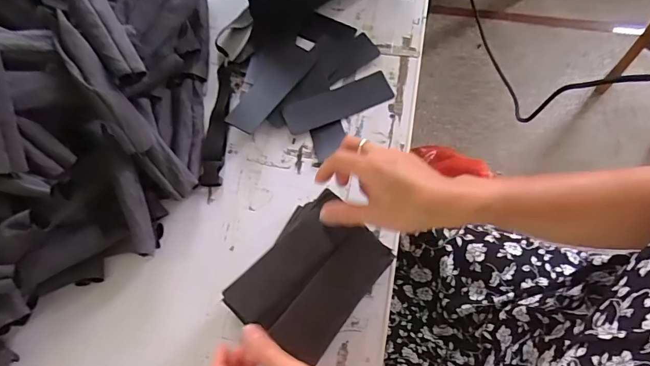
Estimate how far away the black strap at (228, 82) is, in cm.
54.4
